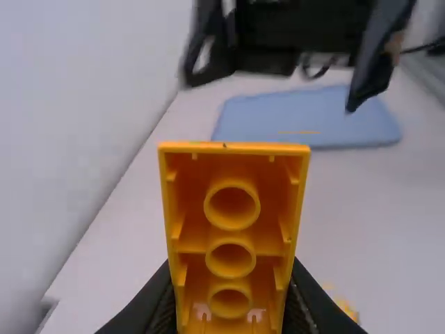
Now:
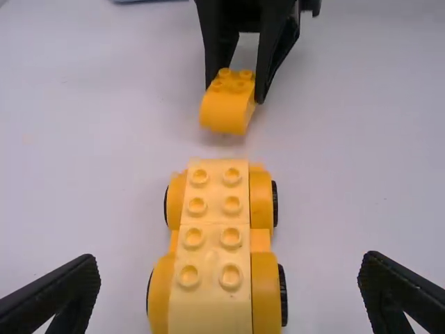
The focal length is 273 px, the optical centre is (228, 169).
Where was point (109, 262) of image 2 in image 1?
out of view
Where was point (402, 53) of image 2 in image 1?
[425, 209]
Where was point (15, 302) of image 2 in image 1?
on the gripper
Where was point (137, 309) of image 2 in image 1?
out of view
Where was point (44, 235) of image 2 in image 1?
out of view
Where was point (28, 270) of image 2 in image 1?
out of view
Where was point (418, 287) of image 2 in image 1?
on the gripper
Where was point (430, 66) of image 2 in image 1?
out of view
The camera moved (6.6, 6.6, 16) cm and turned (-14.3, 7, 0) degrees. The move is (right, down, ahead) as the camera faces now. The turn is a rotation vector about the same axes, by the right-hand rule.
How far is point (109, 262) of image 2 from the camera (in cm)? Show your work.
Match in image 1: out of view, so can't triangulate
Estimated depth ≈ 15.5 cm
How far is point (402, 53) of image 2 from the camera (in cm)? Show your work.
Match in image 1: (425, 209)
Lens distortion: small
Without the rotation = (425, 209) rotated by (14.3, -7, 0) degrees = (377, 140)
Shift in y = 140 - 53 = 87 px
Pixels from centre = 140 - 169 = -29 px
Depth = (focal length · move down - pixels from centre · move ahead) / shift = (273 · 6.6 - (-29) · 16) / 87 = (1801.8 - (-464)) / 87 = 2265.8 / 87 = 26.0 cm
